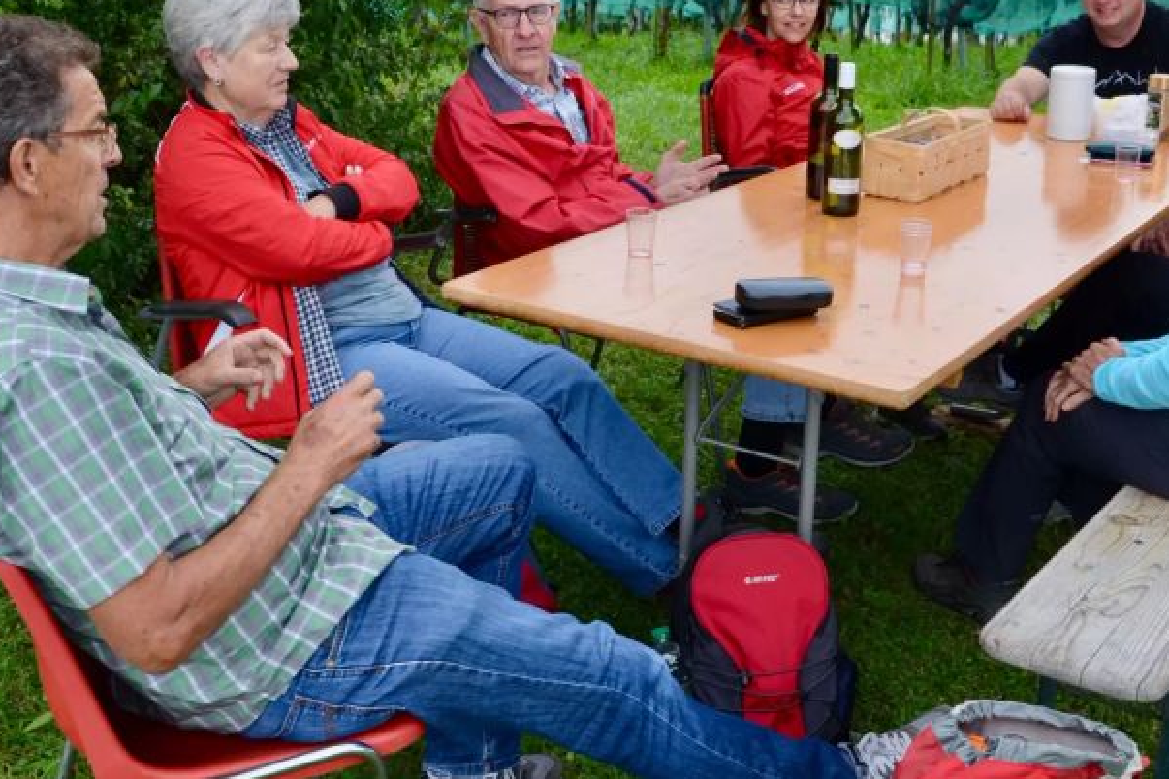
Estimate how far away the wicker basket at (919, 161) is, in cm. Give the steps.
Edges: (862, 180), (992, 129)
Actual size ≈ 33.0 cm
Apparent size = √((992 - 862)² + (180 - 129)²) = 140 px
Focal length ≈ 1350 px
Depth = focal length · actual size / apparent size = 1350 · 33.0 / 140 = 318.2 cm
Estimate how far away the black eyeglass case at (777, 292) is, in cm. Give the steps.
Edges: (733, 296), (832, 292)
Actual size ≈ 17.0 cm
Apparent size = √((832 - 733)² + (296 - 292)²) = 99 px
Depth = focal length · actual size / apparent size = 1350 · 17.0 / 99 = 231.8 cm
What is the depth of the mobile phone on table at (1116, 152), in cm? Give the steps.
Edges: (1085, 150), (1154, 154)
Actual size ≈ 18.7 cm
Apparent size = √((1154 - 1085)² + (154 - 150)²) = 69 px
Depth = focal length · actual size / apparent size = 1350 · 18.7 / 69 = 365.9 cm
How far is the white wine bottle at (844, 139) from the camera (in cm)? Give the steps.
Edges: (848, 61), (840, 217)
Actual size ≈ 34.9 cm
Apparent size = √((848 - 840)² + (217 - 61)²) = 156 px
Depth = focal length · actual size / apparent size = 1350 · 34.9 / 156 = 302.0 cm
